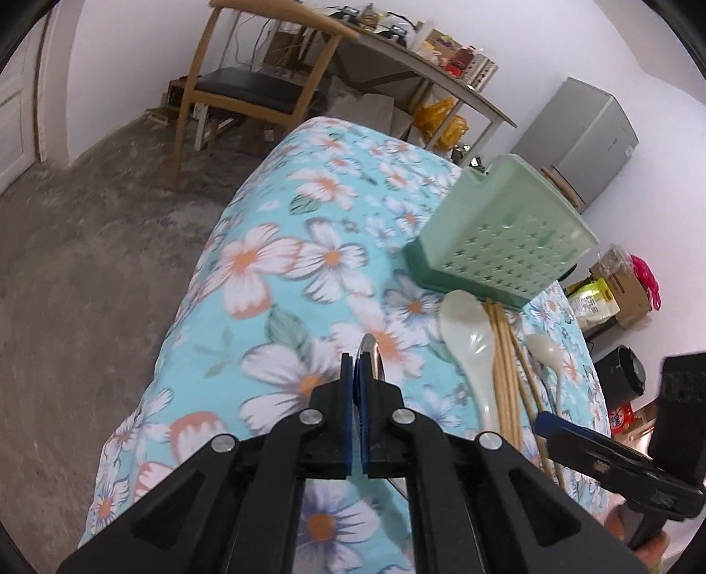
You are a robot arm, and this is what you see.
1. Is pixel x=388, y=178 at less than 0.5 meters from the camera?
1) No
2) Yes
2)
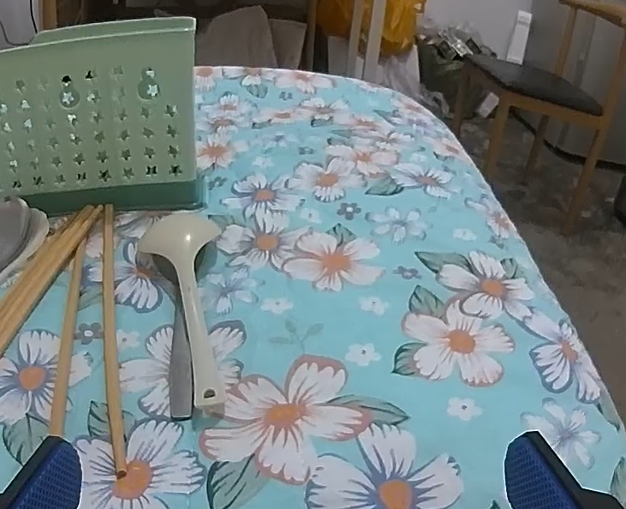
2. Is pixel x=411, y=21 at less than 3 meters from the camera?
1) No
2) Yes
2)
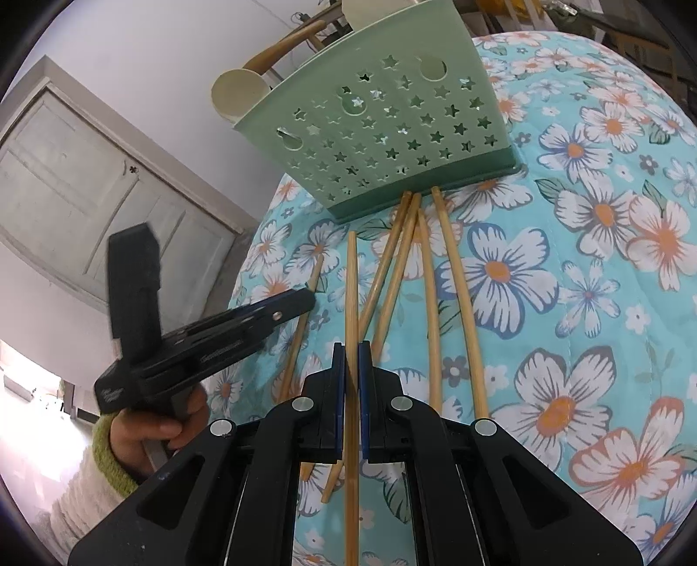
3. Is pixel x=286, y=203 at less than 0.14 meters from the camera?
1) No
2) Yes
1)
